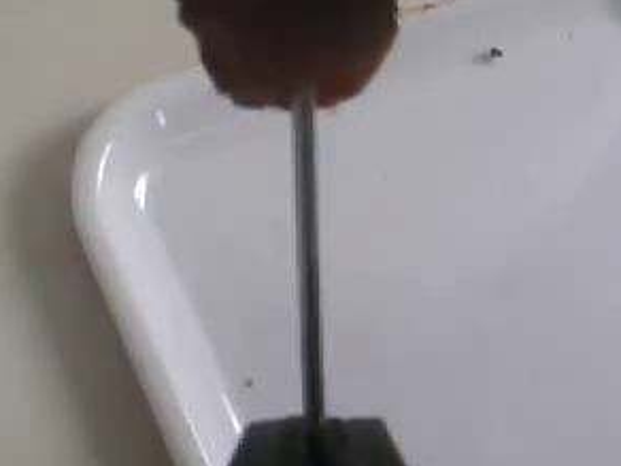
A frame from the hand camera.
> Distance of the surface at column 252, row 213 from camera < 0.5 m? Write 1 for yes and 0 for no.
1
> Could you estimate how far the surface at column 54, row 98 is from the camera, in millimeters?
256 mm
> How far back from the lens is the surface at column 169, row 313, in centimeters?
24.0 cm
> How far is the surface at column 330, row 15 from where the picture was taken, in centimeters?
9.8 cm
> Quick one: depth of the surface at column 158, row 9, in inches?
10.7 in
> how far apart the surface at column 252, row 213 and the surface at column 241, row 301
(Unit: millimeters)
23 mm
